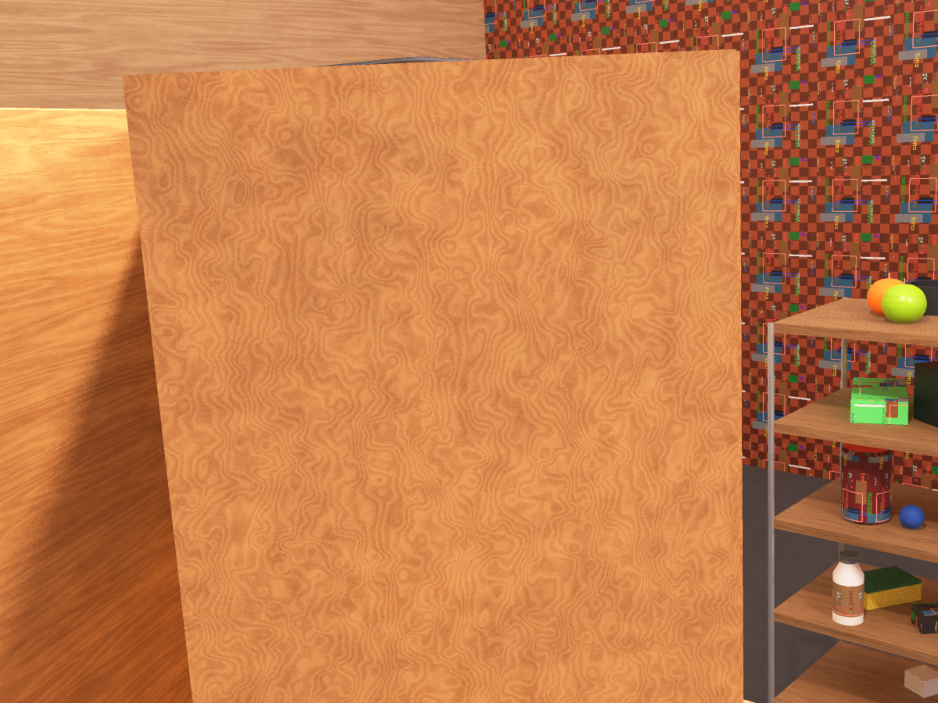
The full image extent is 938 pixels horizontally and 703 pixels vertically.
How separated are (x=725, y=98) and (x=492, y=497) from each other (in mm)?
201

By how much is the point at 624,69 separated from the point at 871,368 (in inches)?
131.60

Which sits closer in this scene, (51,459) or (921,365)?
(51,459)

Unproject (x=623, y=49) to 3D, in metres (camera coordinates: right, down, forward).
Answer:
(0.561, -1.099, 3.965)

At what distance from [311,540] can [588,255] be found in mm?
171

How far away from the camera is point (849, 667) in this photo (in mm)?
2072

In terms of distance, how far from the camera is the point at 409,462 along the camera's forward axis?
472mm

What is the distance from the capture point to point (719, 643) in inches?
20.40

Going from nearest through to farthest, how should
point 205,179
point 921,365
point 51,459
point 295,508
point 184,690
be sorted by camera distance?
point 205,179 < point 295,508 < point 51,459 < point 184,690 < point 921,365

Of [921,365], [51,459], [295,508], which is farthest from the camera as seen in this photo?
[921,365]

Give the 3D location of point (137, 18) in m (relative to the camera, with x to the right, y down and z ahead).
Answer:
(-0.989, -0.993, 3.248)

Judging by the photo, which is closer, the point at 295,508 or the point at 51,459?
the point at 295,508

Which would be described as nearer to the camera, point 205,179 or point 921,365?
point 205,179

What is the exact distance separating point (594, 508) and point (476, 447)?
63 millimetres

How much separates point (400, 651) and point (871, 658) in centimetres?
186.1

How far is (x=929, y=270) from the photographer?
3.374 metres

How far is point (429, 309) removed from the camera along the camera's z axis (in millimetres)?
461

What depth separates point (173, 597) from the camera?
0.792m

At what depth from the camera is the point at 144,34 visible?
3272 millimetres

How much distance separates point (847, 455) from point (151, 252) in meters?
1.616

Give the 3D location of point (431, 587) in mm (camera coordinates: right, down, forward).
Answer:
(-17, 105, 484)

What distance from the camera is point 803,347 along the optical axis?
12.144 feet

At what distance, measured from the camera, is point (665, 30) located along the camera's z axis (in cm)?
383.6
